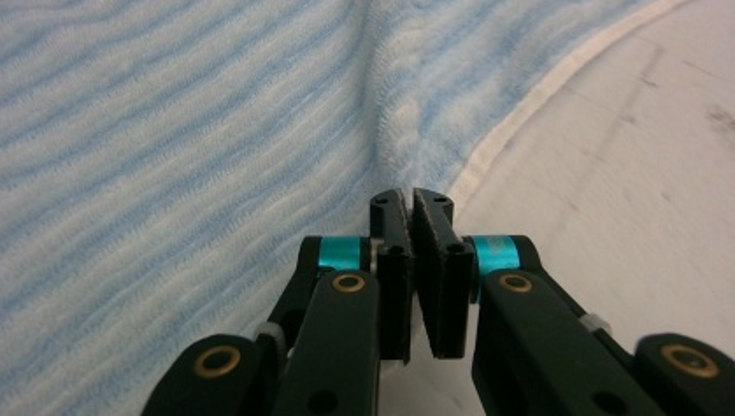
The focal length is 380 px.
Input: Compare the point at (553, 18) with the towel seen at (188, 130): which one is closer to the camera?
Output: The towel seen at (188, 130) is the nearer one.
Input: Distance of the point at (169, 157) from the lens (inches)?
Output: Close to 5.0 inches.
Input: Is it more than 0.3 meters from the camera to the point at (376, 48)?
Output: no
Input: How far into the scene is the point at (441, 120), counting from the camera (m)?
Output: 0.127 meters.
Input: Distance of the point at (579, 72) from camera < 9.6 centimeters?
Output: no
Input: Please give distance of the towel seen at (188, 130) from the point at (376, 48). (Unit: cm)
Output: About 7.5 centimeters, straight-line.
